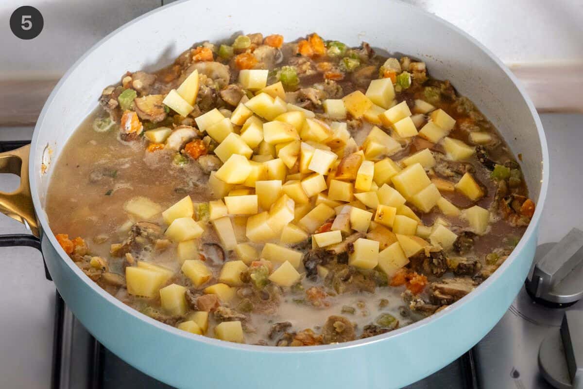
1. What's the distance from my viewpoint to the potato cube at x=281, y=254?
59 centimetres
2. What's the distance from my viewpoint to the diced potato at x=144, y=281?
58 centimetres
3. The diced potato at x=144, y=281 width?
2 centimetres
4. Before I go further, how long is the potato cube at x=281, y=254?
2 centimetres
